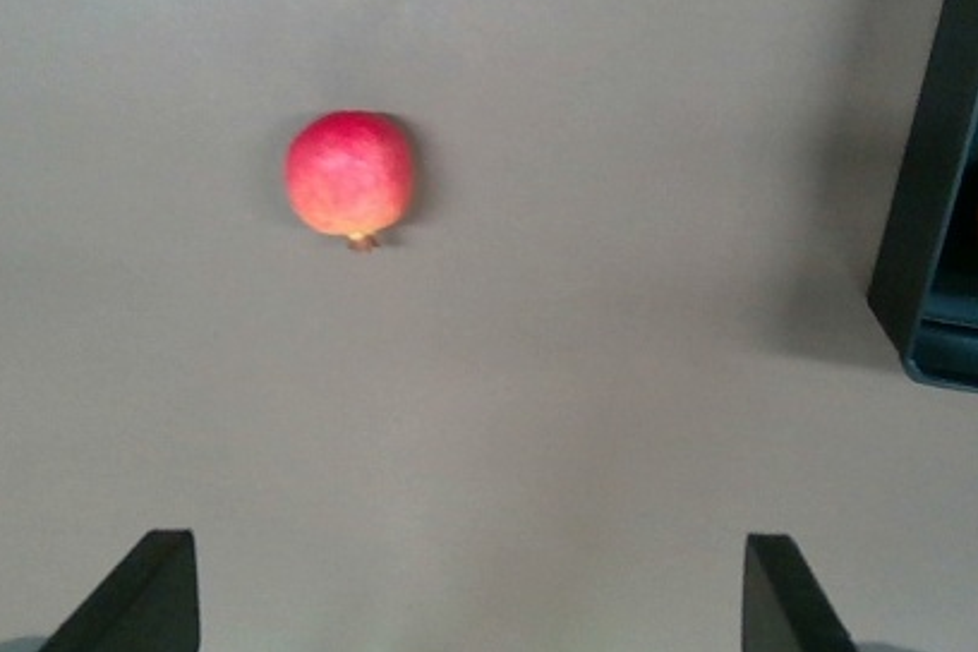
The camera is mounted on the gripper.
### How far sideways must you move the gripper to be aligned with the all-red round fruit near (353, 159)?
left 0.093 meters

### Along the line the hand is pointing, how far ahead of the fingertips does the all-red round fruit near (353, 159) lie?
0.389 meters

### In the tool frame, what's the up-or-down component of the offset to the all-red round fruit near (353, 159) from the tool axis?
up 0.070 meters

